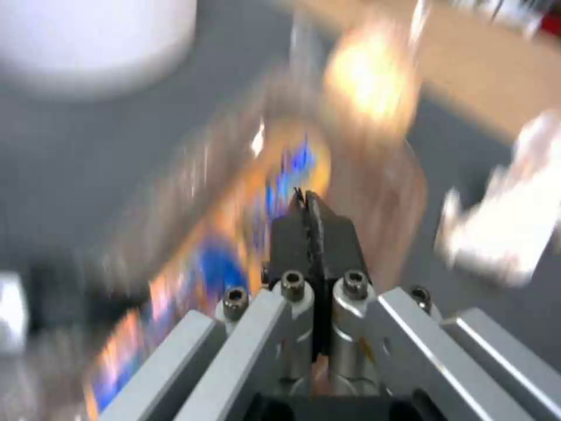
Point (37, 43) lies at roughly 22 centimeters from the camera.
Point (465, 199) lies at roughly 20 centimeters from the camera.
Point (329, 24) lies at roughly 32 centimeters from the camera.
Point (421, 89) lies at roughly 27 centimeters from the camera.
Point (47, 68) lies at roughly 24 centimeters from the camera.
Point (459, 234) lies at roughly 18 centimeters from the camera.
